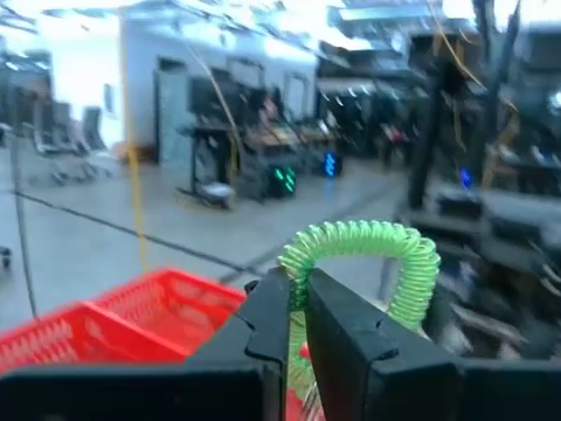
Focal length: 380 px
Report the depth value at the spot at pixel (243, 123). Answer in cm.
It's 472.5 centimetres away.
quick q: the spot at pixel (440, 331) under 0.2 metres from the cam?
nope
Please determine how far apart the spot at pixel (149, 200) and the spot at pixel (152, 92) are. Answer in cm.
I get 210.9 centimetres.
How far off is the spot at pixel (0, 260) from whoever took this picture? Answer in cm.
About 264.7 centimetres.
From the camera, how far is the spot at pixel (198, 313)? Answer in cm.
41.6 centimetres.
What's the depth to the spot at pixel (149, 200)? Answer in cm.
Depth: 455.7 centimetres.
